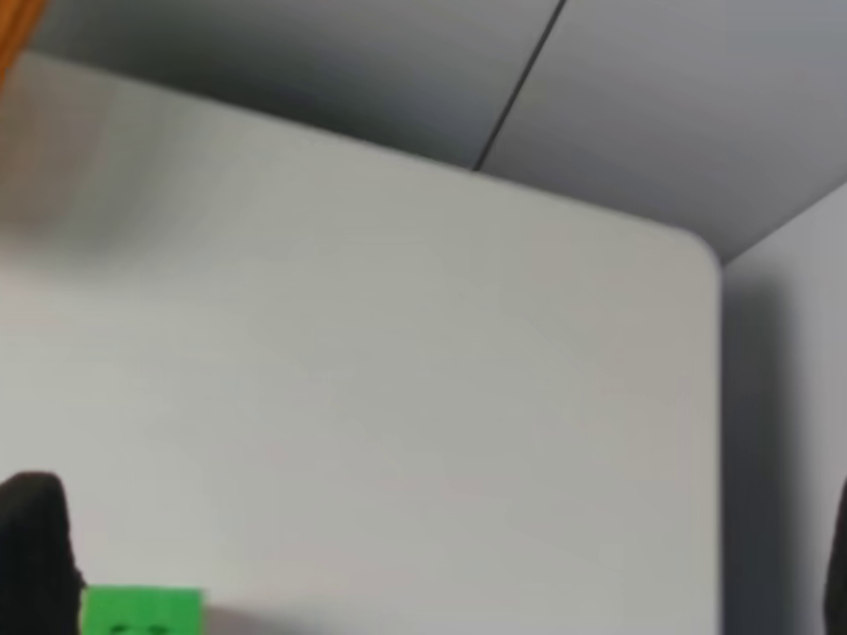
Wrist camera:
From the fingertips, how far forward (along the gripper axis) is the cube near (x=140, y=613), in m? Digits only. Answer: 0.256
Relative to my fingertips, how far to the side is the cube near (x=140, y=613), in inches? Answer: left: 4.8
